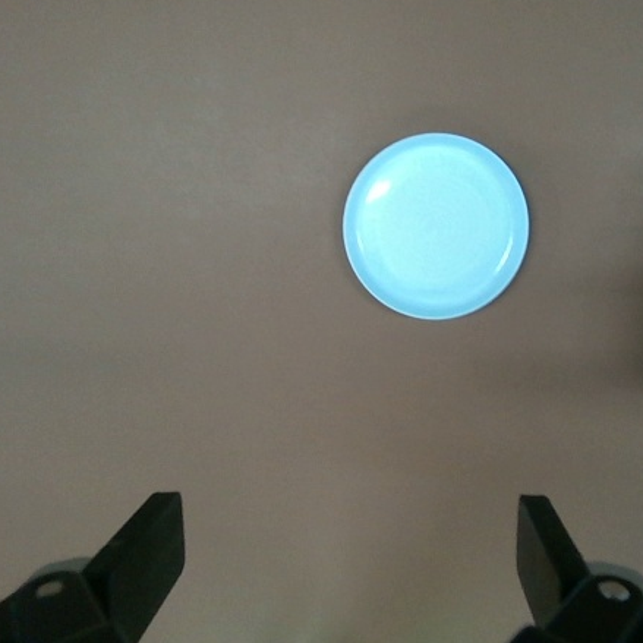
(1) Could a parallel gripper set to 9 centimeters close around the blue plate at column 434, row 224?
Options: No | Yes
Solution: No
